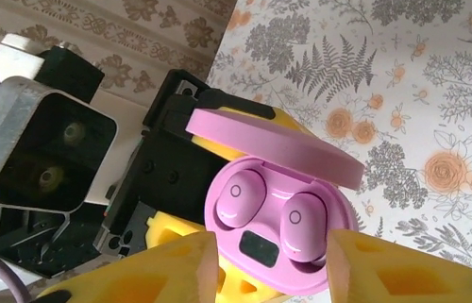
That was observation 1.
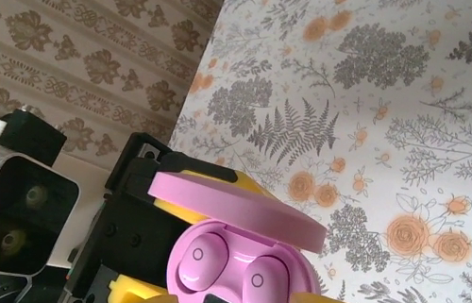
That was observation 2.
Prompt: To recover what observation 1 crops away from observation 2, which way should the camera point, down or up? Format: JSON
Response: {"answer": "up"}

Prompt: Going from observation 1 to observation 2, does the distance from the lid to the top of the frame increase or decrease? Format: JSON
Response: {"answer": "increase"}

